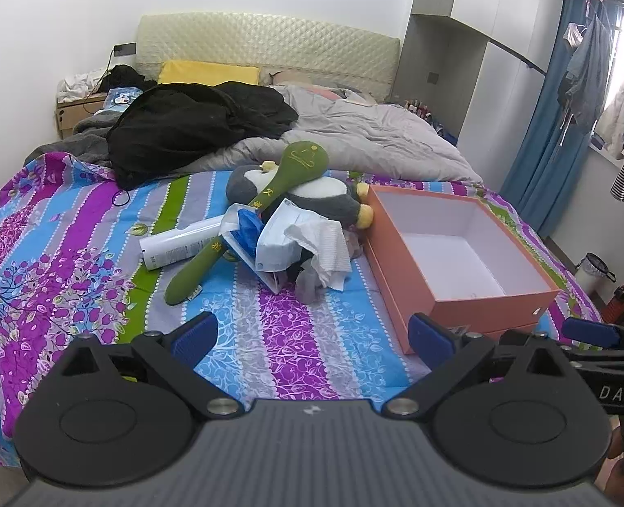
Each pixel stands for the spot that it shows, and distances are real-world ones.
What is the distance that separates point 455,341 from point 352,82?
7.297 ft

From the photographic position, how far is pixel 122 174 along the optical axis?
66.3cm

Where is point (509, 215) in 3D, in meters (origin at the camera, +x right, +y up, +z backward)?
(0.706, 0.132, -0.919)

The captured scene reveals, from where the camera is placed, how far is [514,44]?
4.638ft

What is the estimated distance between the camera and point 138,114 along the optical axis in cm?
70.7

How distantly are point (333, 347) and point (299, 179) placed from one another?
345mm

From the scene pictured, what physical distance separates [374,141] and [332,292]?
30.04 inches

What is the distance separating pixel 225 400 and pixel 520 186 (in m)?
2.84

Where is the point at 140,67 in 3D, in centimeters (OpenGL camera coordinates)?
(-116.0, 124.4, -153.1)

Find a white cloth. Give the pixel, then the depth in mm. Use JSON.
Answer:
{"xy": [323, 241], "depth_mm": 505}

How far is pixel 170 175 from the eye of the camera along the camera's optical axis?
730mm

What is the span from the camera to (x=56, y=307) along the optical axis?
37.1 cm

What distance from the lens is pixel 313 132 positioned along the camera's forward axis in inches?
38.27

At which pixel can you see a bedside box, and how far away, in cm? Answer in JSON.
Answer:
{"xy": [76, 111], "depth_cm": 128.2}

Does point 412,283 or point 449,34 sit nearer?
point 412,283

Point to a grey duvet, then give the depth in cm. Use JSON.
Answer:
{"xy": [376, 131], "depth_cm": 116.5}

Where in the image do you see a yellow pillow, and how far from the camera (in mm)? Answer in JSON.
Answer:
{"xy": [208, 72], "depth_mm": 1587}

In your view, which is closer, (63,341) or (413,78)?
(63,341)

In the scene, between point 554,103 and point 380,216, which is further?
point 554,103

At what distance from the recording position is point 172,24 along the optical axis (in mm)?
1422

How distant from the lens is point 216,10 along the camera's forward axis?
148.0 cm

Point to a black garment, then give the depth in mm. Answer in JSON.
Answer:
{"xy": [192, 123], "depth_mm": 688}

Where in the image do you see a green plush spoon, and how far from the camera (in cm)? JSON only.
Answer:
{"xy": [266, 197], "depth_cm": 57.3}
